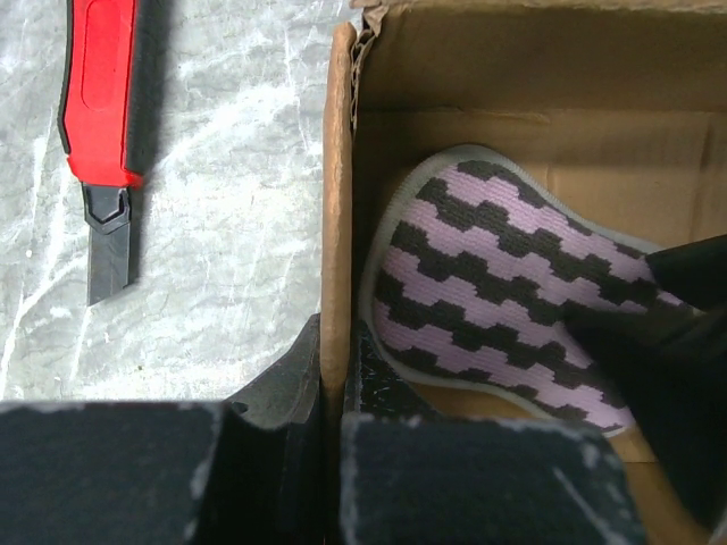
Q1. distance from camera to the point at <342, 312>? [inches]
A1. 3.9 inches.

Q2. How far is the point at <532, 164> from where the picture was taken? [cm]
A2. 17.6 centimeters.

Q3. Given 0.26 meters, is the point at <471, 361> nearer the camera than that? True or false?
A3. True.

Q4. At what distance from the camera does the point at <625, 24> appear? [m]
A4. 0.116 meters.

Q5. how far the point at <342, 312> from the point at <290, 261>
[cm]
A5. 10.7 centimeters.

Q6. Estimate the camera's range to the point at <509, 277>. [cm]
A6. 16.3 centimeters.

